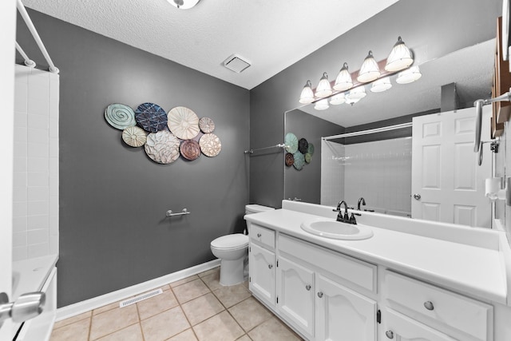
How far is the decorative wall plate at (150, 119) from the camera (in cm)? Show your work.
Opposite edges: (134, 117), (167, 117)
Real span ≈ 32.2 cm
Span in the image = 167 - 134 = 33 px
Focal length ≈ 190 px
Distance = focal length × real span / span in the image = 190 × 32.2 / 33 = 185.4 cm
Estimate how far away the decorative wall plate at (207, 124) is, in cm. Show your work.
Opposite edges: (198, 125), (215, 125)
Real span ≈ 19.4 cm
Span in the image = 215 - 198 = 17 px
Distance = focal length × real span / span in the image = 190 × 19.4 / 17 = 216.8 cm
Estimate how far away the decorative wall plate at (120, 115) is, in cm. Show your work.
Opposite edges: (103, 116), (135, 116)
Real span ≈ 28.7 cm
Span in the image = 135 - 103 = 32 px
Distance = focal length × real span / span in the image = 190 × 28.7 / 32 = 170.4 cm
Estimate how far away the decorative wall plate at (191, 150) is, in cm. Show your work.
Opposite edges: (190, 139), (190, 161)
Real span ≈ 24.2 cm
Span in the image = 161 - 139 = 22 px
Distance = focal length × real span / span in the image = 190 × 24.2 / 22 = 209.0 cm
